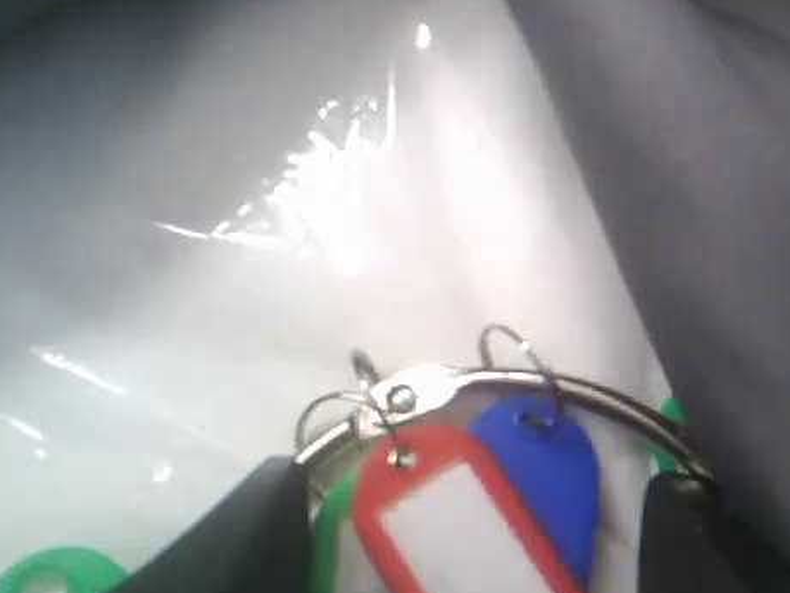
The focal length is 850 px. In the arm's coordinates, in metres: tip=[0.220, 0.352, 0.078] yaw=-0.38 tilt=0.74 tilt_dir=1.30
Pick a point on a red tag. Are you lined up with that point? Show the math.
Red tag: at (473, 576)
Going straight down, the gripper lands at: (475, 532)
Gap right in the image ≈ 0.000 m
Gap up in the image ≈ -0.006 m
Image right, in the arm's axes = (cos(yaw), sin(yaw)) = (cos(-0.38), sin(-0.38)) = (0.929, -0.371)
Image up, in the arm's axes = (-sin(yaw), cos(yaw)) = (0.371, 0.929)
Move = gap right × image right + gap up × image up = 0.000 × (0.929, -0.371) + (-0.006) × (0.371, 0.929) = (-0.002, -0.006) m
New position = tip + move = (0.220, 0.352) + (-0.002, -0.006) = (0.218, 0.346) m
Distance to move = √((-0.002)² + (-0.006)²) = 0.006 m
Lined up (within 0.02 m)? 0.006 < 0.02, so yes
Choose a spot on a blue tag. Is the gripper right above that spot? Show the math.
Blue tag: at (551, 473)
Going straight down, the gripper lands at: (475, 532)
Gap right in the image ≈ 0.012 m
Gap up in the image ≈ 0.009 m
Image right, in the arm's axes = (cos(yaw), sin(yaw)) = (cos(-0.38), sin(-0.38)) = (0.929, -0.371)
Image up, in the arm's axes = (-sin(yaw), cos(yaw)) = (0.371, 0.929)
Move = gap right × image right + gap up × image up = 0.012 × (0.929, -0.371) + 0.009 × (0.371, 0.929) = (0.014, 0.004) m
New position = tip + move = (0.220, 0.352) + (0.014, 0.004) = (0.234, 0.356) m
Distance to move = √(0.014² + 0.004²) = 0.015 m
Lined up (within 0.02 m)? 0.015 < 0.02, so yes
